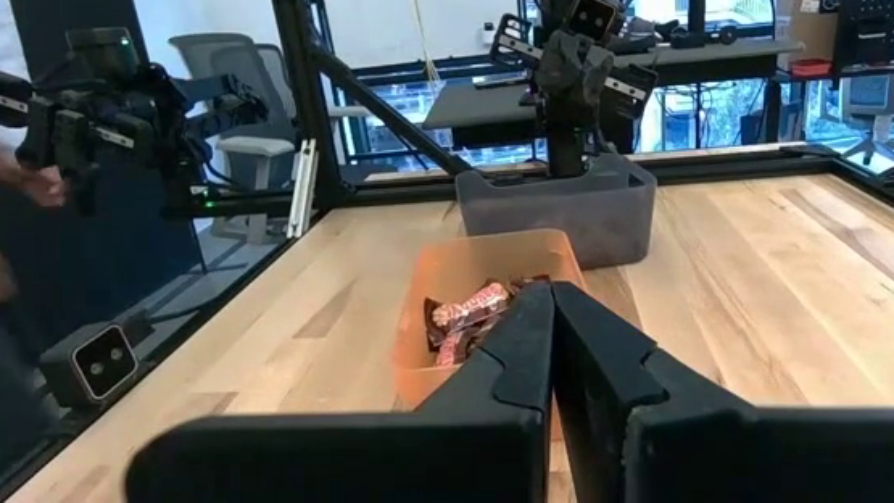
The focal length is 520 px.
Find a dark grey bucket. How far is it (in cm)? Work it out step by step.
Pixel: (556, 213)
Edge pixels: (467, 232), (654, 202)
Apparent size = √((654 - 467)² + (232 - 202)²) = 189 px
True size ≈ 18.2 cm
Depth = focal length × true size / apparent size = 520 × 18.2 / 189 = 50.1 cm
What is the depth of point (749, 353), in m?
0.376
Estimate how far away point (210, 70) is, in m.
1.734
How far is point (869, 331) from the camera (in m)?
0.386
